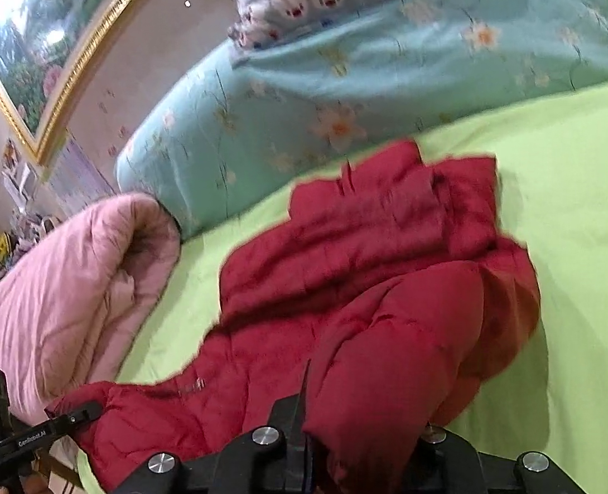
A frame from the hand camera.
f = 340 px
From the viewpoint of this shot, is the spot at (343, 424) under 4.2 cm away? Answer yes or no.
No.
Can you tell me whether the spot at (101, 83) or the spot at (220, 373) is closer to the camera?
The spot at (220, 373).
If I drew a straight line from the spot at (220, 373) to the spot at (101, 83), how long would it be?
About 116.1 cm.
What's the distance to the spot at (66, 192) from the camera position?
About 145.7 cm.
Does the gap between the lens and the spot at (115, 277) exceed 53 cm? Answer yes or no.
Yes.
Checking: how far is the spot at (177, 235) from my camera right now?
About 96.4 cm.
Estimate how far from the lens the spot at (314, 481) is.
About 6.6 cm.
